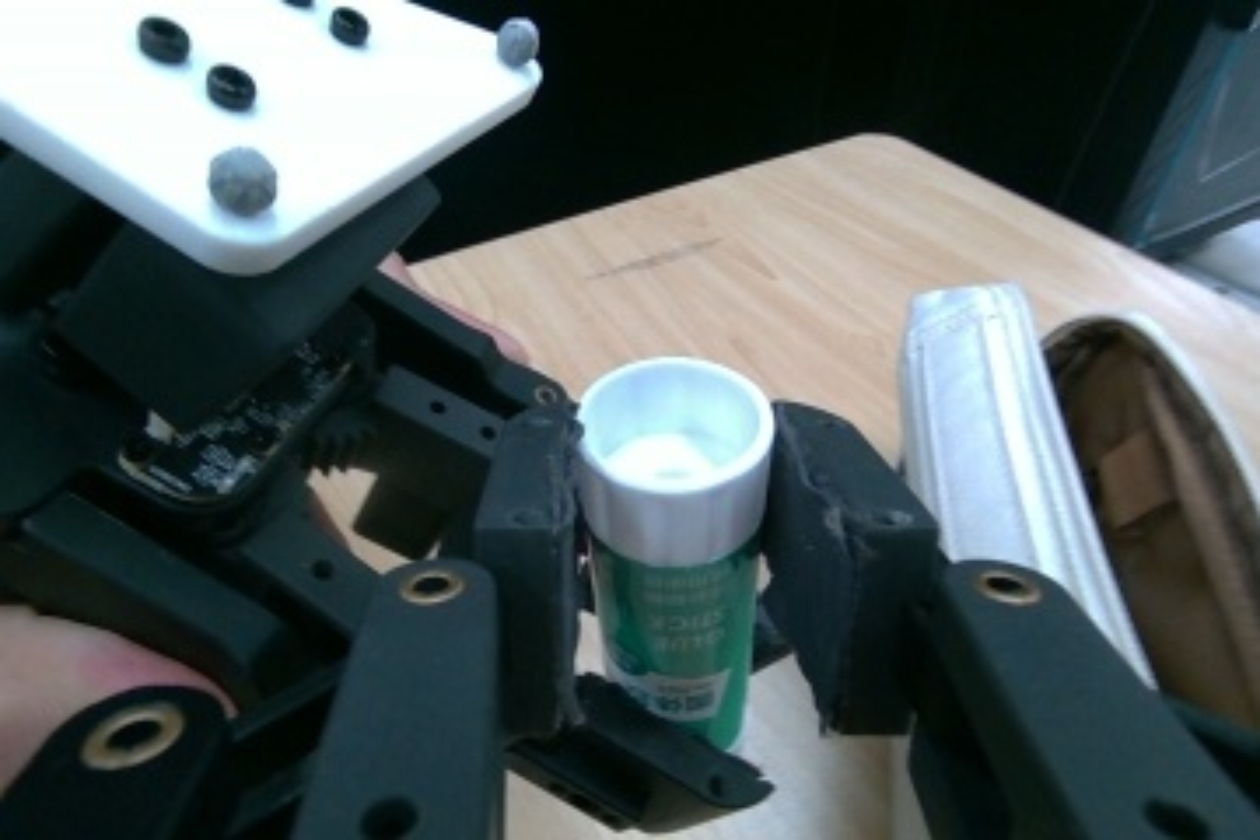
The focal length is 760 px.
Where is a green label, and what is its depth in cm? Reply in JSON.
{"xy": [677, 610], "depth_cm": 11.4}
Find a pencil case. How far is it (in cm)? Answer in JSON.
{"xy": [1139, 512], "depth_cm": 20.0}
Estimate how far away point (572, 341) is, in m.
0.40
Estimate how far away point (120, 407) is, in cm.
8.8
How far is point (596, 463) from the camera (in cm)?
10.6
